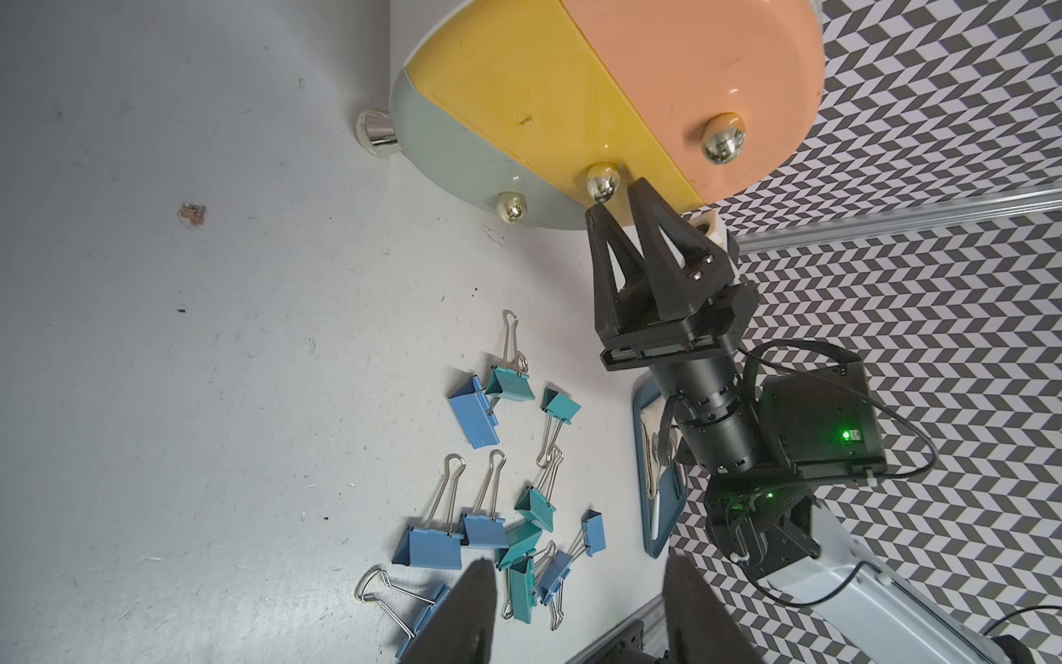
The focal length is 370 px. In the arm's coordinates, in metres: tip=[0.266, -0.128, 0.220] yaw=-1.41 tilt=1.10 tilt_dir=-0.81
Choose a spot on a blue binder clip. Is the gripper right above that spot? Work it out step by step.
Blue binder clip: at (429, 547)
Going straight down, the gripper lands at: (250, 468)
Offset right in the image ≈ 0.108 m
Offset up in the image ≈ -0.075 m
Image right, in the arm's axes = (cos(yaw), sin(yaw)) = (cos(-1.41), sin(-1.41)) = (0.160, -0.987)
Image up, in the arm's axes = (-sin(yaw), cos(yaw)) = (0.987, 0.160)
Move = offset right * image right + offset up * image up = 0.108 * (0.160, -0.987) + (-0.075) * (0.987, 0.160) = (-0.057, -0.119) m
New position = tip + move = (0.266, -0.128) + (-0.057, -0.119) = (0.209, -0.247) m
Distance to move = sqrt((-0.057)^2 + (-0.119)^2) = 0.132 m
Lined up (within 0.02 m)? 0.132 >= 0.02, so no
